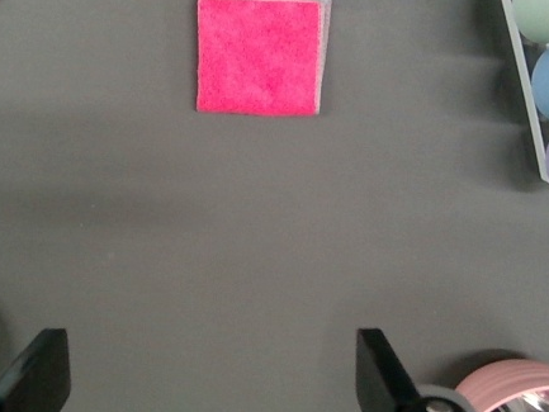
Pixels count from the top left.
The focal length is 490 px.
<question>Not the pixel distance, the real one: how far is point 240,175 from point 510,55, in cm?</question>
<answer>Roughly 30 centimetres.</answer>
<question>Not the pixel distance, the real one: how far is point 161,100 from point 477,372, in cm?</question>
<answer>Roughly 48 centimetres.</answer>
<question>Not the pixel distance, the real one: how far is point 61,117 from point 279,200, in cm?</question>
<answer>Roughly 24 centimetres.</answer>
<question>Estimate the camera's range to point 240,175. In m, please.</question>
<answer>Roughly 0.52 metres.</answer>
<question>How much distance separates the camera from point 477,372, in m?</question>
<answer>Roughly 0.61 metres.</answer>
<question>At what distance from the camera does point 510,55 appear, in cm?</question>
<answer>Roughly 50 centimetres.</answer>
